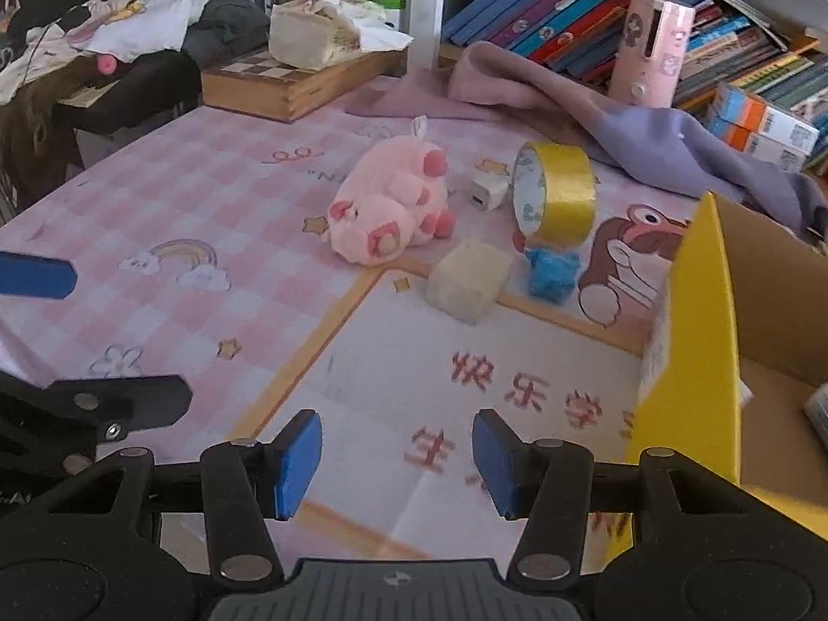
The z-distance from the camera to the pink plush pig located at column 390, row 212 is 35.4 cm.
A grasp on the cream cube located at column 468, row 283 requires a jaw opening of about 4.7 cm.
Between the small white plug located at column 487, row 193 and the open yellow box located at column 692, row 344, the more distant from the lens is the small white plug.
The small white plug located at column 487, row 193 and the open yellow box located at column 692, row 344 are 24.6 cm apart.
